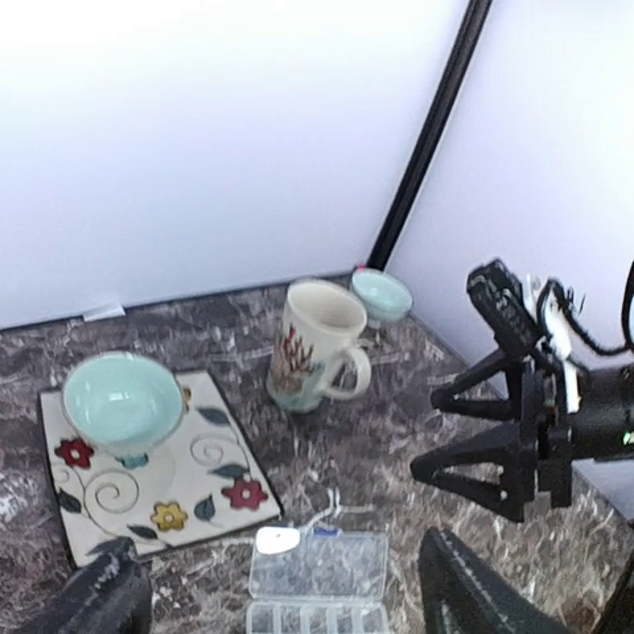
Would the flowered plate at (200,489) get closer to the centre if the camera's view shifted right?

No.

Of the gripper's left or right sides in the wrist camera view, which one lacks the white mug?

Left.

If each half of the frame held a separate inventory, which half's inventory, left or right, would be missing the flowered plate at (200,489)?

Right.

